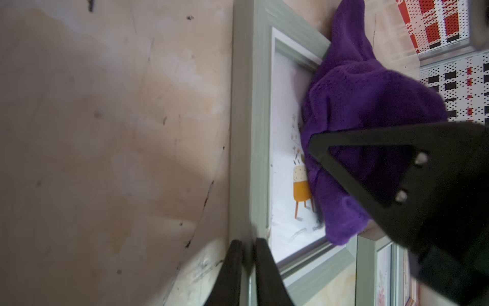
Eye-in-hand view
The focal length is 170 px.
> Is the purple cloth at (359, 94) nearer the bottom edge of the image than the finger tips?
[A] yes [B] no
B
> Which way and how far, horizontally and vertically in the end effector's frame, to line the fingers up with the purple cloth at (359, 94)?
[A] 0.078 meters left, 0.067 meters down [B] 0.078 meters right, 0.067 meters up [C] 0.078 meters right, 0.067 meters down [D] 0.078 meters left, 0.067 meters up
B
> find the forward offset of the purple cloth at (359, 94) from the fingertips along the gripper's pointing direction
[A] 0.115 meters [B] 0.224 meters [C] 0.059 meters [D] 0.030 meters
C
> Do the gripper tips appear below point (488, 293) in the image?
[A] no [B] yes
A
